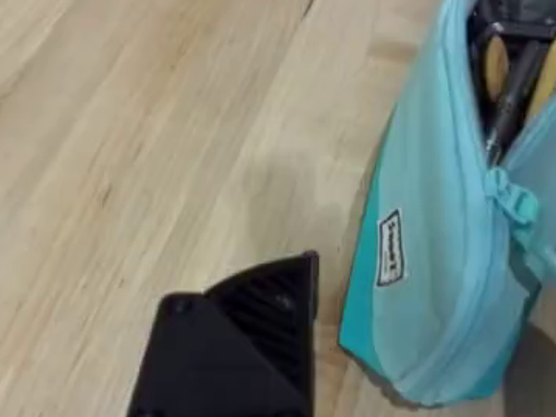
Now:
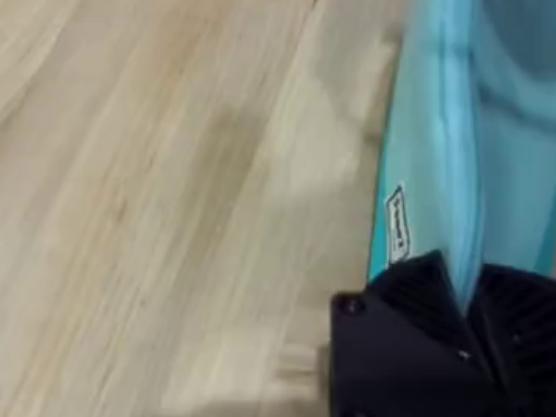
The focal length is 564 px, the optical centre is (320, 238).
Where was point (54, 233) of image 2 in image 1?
[37, 212]
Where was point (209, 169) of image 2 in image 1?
[195, 160]
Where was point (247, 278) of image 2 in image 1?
[226, 265]
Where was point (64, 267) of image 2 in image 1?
[44, 245]
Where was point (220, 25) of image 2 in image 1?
[214, 27]
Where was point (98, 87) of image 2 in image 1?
[90, 77]
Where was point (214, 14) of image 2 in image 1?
[208, 17]
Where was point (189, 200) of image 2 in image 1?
[174, 188]
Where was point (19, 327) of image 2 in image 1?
out of view
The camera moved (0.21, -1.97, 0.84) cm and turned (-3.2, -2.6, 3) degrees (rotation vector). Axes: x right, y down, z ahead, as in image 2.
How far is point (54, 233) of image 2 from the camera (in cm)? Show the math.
Match in image 1: (37, 212)
Lens distortion: small
Corrected for the turn = (37, 212) rotated by (3.2, 2.6, -3) degrees = (66, 195)
Shift in y = 195 - 233 = -38 px
Pixels from centre = 195 - 238 = -43 px
Depth = (focal length × move down - pixels from centre × move ahead) / shift = (564 × (-1.97) - (-43) × 0.84) / (-38) = (-1111.08 - (-36.12)) / (-38) = -1074.96 / (-38) = 28.3 cm
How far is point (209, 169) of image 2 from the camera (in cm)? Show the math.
Match in image 1: (195, 160)
Lens distortion: small
Corrected for the turn = (195, 160) rotated by (3.2, 2.6, -3) degrees = (216, 135)
Shift in y = 135 - 169 = -34 px
Pixels from centre = 135 - 238 = -103 px
Depth = (focal length × move down - pixels from centre × move ahead) / shift = (564 × (-1.97) - (-103) × 0.84) / (-34) = (-1111.08 - (-86.52)) / (-34) = -1024.56 / (-34) = 30.1 cm
